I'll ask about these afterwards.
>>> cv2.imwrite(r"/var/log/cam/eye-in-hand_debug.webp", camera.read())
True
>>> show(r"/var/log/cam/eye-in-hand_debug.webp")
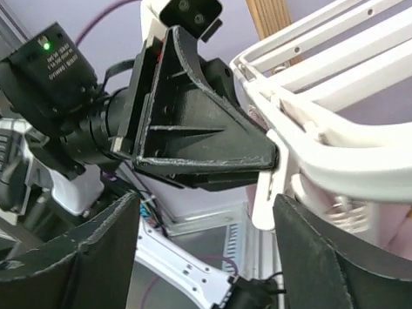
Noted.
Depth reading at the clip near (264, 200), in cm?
17.3
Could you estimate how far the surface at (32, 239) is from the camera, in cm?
225.1
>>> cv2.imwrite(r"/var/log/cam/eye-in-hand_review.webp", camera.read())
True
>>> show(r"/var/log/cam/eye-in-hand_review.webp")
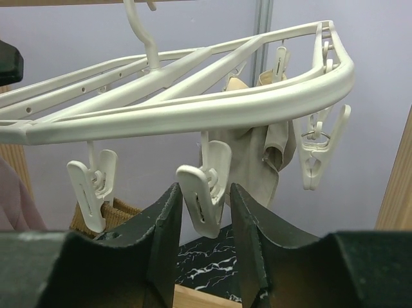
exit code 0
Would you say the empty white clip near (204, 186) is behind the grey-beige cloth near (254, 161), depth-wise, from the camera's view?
No
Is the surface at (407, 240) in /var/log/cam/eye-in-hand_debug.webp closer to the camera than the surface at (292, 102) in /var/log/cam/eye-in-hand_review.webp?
No
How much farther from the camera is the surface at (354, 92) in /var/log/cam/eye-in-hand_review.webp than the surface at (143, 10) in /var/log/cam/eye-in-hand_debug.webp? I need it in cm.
29.3
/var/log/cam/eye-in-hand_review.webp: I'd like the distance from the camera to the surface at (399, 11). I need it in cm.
46.9
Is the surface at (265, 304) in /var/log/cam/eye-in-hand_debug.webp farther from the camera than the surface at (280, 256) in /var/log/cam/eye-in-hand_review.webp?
Yes
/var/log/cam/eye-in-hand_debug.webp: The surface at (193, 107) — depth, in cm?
21.2
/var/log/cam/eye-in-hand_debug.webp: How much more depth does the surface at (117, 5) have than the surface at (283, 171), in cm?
38.8
